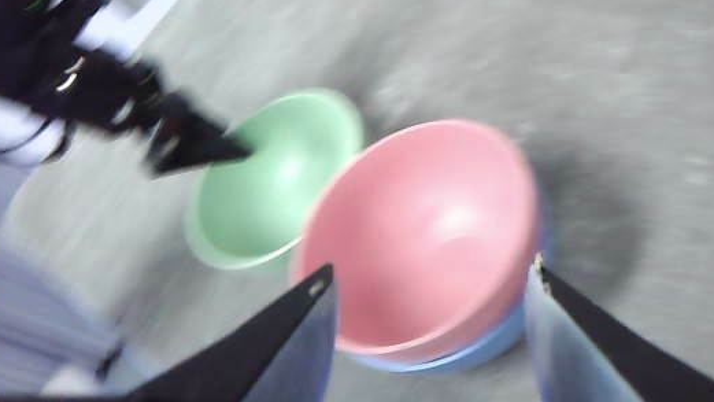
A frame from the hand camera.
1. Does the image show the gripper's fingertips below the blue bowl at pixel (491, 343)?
No.
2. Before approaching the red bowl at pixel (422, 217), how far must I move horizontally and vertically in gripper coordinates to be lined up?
The gripper should go 0.3 inches left and 4.6 inches down.
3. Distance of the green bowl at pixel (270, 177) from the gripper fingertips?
It measures 16.3 inches.
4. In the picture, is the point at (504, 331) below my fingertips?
Yes.
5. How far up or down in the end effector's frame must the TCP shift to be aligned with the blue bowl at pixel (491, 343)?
Move 5.1 inches down.
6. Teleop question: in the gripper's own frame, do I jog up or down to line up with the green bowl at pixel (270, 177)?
Move down.
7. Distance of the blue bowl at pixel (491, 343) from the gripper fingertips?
It measures 7.7 inches.
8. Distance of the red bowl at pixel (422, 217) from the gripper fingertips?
It measures 11.3 inches.
